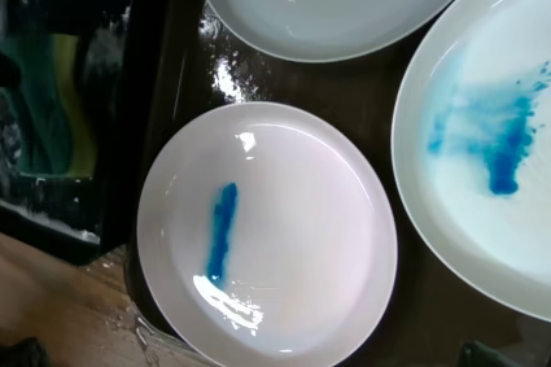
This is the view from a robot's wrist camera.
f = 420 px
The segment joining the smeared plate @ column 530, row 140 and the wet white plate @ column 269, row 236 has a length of sixteen centimetres.
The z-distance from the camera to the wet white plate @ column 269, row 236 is twenty-nine centimetres.
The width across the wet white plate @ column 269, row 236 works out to eighteen centimetres.
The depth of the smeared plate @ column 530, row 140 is twenty-three centimetres.
